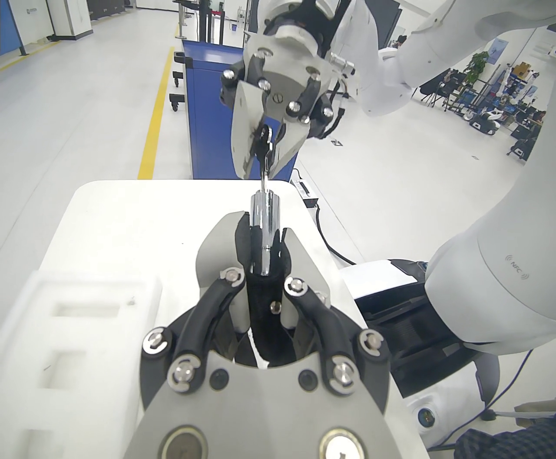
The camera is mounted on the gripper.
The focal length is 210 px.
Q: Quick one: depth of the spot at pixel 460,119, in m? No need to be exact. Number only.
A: 5.0
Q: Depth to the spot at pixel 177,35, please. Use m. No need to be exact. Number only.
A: 4.5
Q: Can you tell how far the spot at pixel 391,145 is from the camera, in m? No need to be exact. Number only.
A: 2.9
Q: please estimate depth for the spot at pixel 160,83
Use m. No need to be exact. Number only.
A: 2.8
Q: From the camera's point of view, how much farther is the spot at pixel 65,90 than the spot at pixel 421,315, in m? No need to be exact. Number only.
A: 1.5
